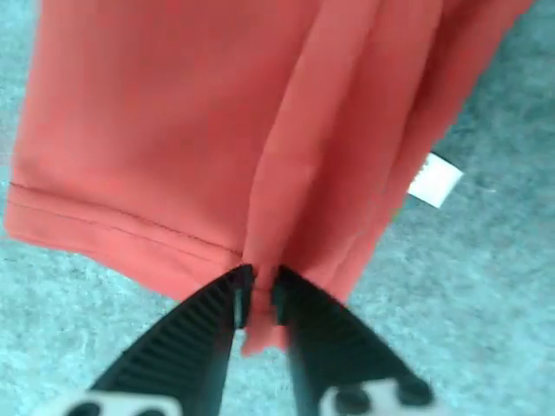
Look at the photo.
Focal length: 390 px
[request] So how far away from us is the red shirt at <173, 113> in this picture? A rough figure will do. Write numbers in words.
[reply] Thirteen centimetres
[request] how far away is point <63, 112> from the camera in this shot
A rough figure will do. Write numbers in words.
[reply] Thirteen centimetres
[request] camera to point <443, 256> distance pls
A rough figure will do. Write numbers in words.
[reply] Fourteen centimetres
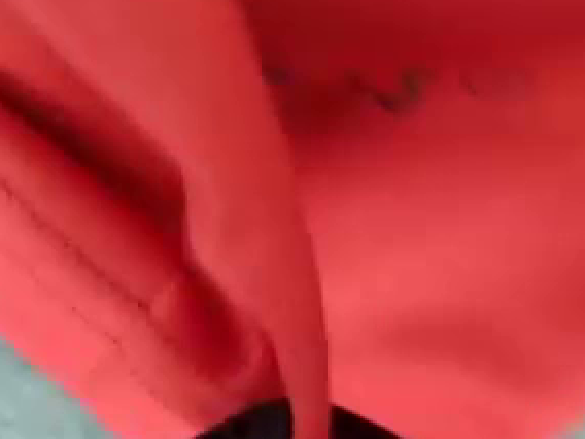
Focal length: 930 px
[request] So how far away from us is point <448, 316> in this picture? A rough figure will do. Write numbers in words.
[reply] Sixteen centimetres
[request] how far away is the red shirt at <524, 184> from the camera in this shot
A rough figure will do. Write numbers in words.
[reply] Fifteen centimetres
[request] camera to point <377, 308> distance pls
A rough figure will do. Write numbers in words.
[reply] Sixteen centimetres
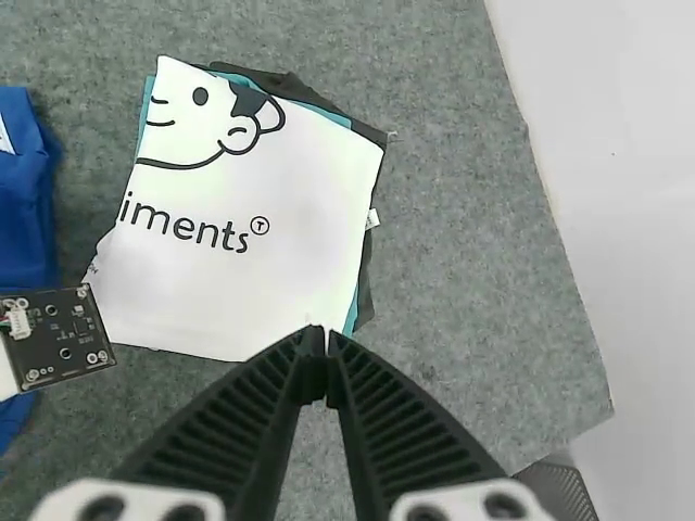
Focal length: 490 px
[request] So how far away from us is point <400, 103> in this picture? A rough figure will do. Write numbers in words.
[reply] Forty-three centimetres
[request] how far away is the folded white shirt at <249, 249> from the camera in this shot
A rough figure will do. Write numbers in words.
[reply] Thirty centimetres
[request] camera to point <307, 214> distance pls
A rough figure will do. Write numbers in words.
[reply] Thirty-one centimetres
